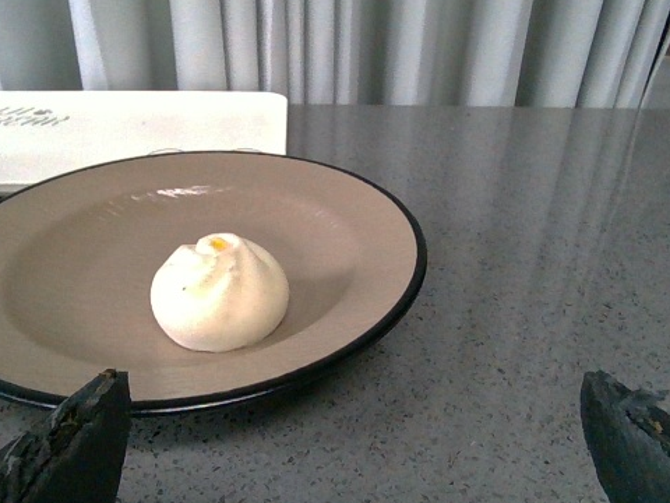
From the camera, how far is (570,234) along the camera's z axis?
1.269 ft

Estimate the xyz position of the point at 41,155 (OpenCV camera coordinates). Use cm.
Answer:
(-26.4, -8.6, 48.1)

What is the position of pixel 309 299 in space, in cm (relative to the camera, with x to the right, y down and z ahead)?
(-1.2, 2.3, 26.0)

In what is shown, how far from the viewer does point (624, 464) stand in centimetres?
8.9

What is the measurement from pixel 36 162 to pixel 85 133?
0.084 metres

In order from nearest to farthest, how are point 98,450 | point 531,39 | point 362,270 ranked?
point 98,450
point 362,270
point 531,39

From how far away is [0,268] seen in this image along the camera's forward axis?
0.241m

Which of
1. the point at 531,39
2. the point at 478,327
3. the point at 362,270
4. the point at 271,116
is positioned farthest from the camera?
the point at 531,39

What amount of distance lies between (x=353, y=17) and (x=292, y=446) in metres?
0.527

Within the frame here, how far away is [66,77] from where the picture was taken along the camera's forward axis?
2.170 feet

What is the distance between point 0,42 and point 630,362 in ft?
2.251

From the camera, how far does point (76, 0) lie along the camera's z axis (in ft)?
1.917

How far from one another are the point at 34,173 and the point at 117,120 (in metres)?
0.153

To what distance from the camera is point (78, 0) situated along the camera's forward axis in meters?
0.583

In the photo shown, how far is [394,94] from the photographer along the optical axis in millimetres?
681

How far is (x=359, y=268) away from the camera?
0.840ft

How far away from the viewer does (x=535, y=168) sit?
1.638 feet

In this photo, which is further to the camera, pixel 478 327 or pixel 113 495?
pixel 478 327

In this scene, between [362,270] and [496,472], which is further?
[362,270]

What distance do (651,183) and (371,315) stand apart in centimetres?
37.3

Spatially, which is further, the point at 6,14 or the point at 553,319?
the point at 6,14

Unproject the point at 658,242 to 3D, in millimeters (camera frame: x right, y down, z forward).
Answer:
(214, -6, 382)

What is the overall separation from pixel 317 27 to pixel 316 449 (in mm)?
516
